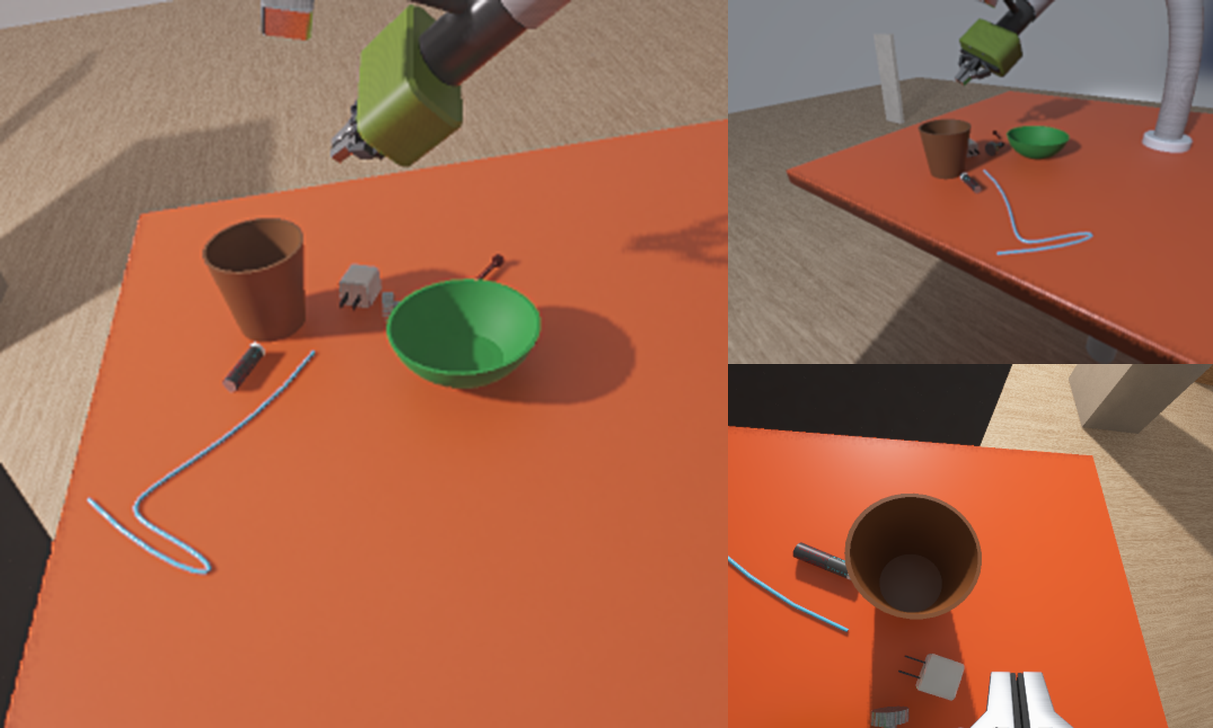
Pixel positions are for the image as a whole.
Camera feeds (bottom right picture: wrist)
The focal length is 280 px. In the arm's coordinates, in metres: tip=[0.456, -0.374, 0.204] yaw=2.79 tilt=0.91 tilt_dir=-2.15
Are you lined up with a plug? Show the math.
Plug: pixel (938, 676)
Where the gripper would land, going straight down: (960, 669)
Offset right in the picture ≈ -0.018 m
Offset up in the picture ≈ -0.006 m
Picture right, in the arm's axes = (cos(yaw), sin(yaw)) = (cos(2.79), sin(2.79)) = (-0.939, 0.344)
Picture up, in the arm's axes = (-sin(yaw), cos(yaw)) = (-0.344, -0.939)
Move = offset right × picture right + offset up × picture up = -0.018 × (-0.939, 0.344) + (-0.006) × (-0.344, -0.939) = (0.019, -0.001) m
New position = tip + move = (0.456, -0.374) + (0.019, -0.001) = (0.475, -0.375) m
Distance to move = √(0.019² + (-0.001)²) = 0.019 m
Lined up (within 0.02 m)? 0.019 < 0.02, so yes
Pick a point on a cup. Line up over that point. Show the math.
Cup: pixel (913, 556)
Where the gripper would land, going straight down: (960, 669)
Offset right in the picture ≈ -0.045 m
Offset up in the picture ≈ 0.104 m
Picture right, in the arm's axes = (cos(yaw), sin(yaw)) = (cos(2.79), sin(2.79)) = (-0.939, 0.344)
Picture up, in the arm's axes = (-sin(yaw), cos(yaw)) = (-0.344, -0.939)
Move = offset right × picture right + offset up × picture up = -0.045 × (-0.939, 0.344) + 0.104 × (-0.344, -0.939) = (0.006, -0.113) m
New position = tip + move = (0.456, -0.374) + (0.006, -0.113) = (0.462, -0.487) m
Distance to move = √(0.006² + (-0.113)²) = 0.113 m
Lined up already (within 0.02 m)? 0.113 ≥ 0.02, so no
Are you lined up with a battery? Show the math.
Battery: pixel (821, 559)
Where the gripper would land, going straight down: (960, 669)
Offset right in the picture ≈ -0.121 m
Offset up in the picture ≈ 0.088 m
Picture right, in the arm's axes = (cos(yaw), sin(yaw)) = (cos(2.79), sin(2.79)) = (-0.939, 0.344)
Picture up, in the arm's axes = (-sin(yaw), cos(yaw)) = (-0.344, -0.939)
Move = offset right × picture right + offset up × picture up = -0.121 × (-0.939, 0.344) + 0.088 × (-0.344, -0.939) = (0.083, -0.124) m
New position = tip + move = (0.456, -0.374) + (0.083, -0.124) = (0.539, -0.498) m
Distance to move = √(0.083² + (-0.124)²) = 0.149 m
Lined up (within 0.02 m)? 0.149 ≥ 0.02, so no
